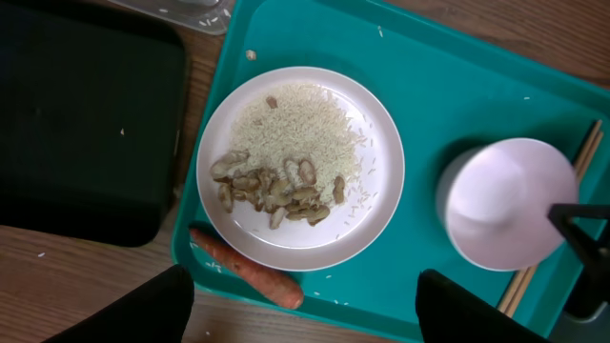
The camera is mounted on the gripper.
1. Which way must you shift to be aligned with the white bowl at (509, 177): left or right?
right
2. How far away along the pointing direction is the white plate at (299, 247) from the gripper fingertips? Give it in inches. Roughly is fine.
about 7 inches
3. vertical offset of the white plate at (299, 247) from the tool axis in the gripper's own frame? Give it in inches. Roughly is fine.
5 inches down
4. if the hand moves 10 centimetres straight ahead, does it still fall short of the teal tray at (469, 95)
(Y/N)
Y
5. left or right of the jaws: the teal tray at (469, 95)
right
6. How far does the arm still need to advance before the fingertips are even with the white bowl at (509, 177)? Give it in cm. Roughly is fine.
about 20 centimetres
